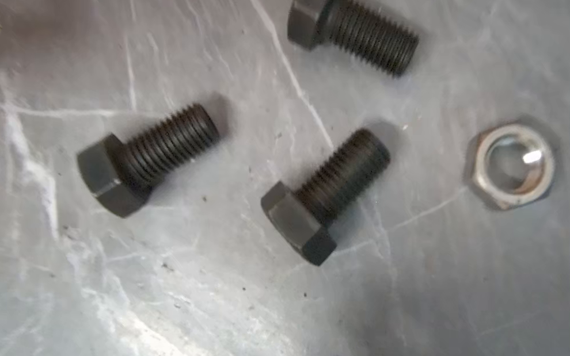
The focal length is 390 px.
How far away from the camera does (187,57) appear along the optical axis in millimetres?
150

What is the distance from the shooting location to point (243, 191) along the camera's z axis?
14.1 cm

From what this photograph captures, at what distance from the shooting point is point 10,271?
6.28 inches

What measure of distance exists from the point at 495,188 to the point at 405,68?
46 millimetres

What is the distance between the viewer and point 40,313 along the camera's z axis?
0.509ft

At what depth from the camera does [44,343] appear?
0.15 m

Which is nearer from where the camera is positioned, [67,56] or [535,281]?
[535,281]

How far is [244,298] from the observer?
0.14 m

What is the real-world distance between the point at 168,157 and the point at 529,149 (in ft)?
0.38

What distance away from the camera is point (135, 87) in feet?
0.51

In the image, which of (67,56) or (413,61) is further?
(67,56)

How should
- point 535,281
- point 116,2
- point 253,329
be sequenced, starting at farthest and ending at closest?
1. point 116,2
2. point 253,329
3. point 535,281

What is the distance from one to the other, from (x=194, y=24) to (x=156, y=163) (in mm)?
53

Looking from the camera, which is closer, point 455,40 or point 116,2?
point 455,40

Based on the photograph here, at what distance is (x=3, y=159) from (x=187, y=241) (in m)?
0.08

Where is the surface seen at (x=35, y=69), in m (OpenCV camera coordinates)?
(-0.096, -0.040, 0.165)

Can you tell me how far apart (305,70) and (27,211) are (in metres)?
0.12

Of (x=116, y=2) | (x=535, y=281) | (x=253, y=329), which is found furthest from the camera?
(x=116, y=2)

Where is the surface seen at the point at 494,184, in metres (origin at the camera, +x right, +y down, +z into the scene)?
(0.069, 0.002, 0.119)

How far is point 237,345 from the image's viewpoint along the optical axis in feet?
0.45

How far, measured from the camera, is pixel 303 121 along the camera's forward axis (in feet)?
0.45

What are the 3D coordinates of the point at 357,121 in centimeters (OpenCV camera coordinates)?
(2.6, -1.9, 13.3)

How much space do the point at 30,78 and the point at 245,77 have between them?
87 mm
